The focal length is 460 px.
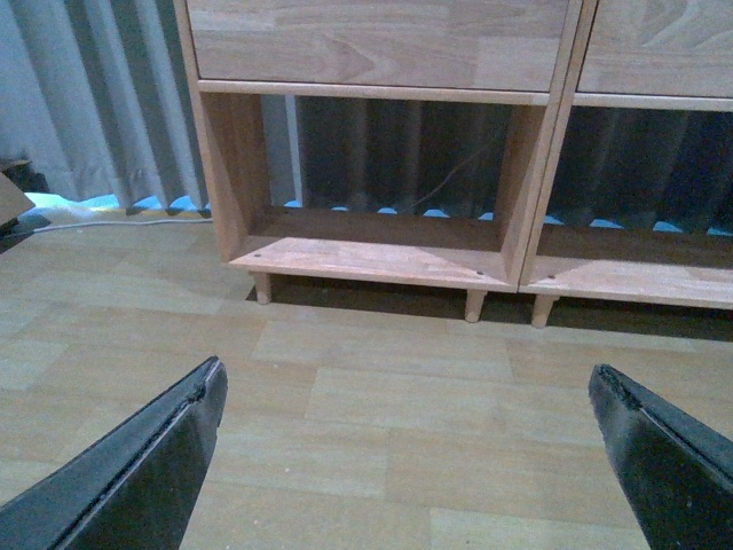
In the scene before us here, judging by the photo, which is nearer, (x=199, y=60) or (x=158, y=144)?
(x=199, y=60)

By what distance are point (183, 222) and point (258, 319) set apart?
1.842 ft

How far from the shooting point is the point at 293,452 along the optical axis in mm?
693

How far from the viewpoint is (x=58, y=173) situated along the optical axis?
1374 mm

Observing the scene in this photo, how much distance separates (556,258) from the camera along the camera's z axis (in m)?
0.99

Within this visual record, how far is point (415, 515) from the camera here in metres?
0.61

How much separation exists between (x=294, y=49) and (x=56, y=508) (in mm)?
766

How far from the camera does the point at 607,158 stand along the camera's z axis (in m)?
1.15

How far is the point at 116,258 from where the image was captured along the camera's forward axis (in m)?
1.16

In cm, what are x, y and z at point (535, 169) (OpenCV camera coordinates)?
(28.9, -19.2, 77.6)

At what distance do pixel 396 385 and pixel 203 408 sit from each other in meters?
0.75

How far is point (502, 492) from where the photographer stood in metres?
0.64

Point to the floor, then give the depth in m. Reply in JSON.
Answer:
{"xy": [378, 401], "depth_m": 0.781}

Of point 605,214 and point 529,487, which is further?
point 605,214

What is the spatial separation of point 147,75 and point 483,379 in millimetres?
1146

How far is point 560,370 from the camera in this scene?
847 mm

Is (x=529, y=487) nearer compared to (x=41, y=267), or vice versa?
(x=529, y=487)

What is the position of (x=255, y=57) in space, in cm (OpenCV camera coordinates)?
(-17.6, -35.8, 72.6)
